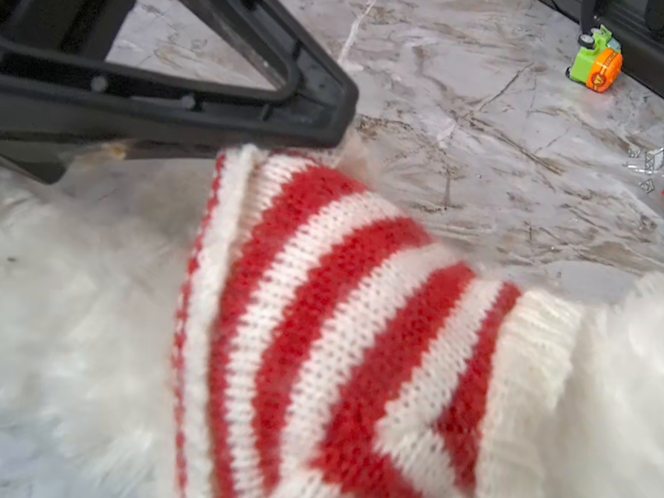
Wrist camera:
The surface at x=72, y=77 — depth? Approx. 101 mm
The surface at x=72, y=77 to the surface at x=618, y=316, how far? Approx. 120 mm
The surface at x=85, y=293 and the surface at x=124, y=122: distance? Approx. 43 mm
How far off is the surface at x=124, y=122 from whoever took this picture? Approx. 103 mm
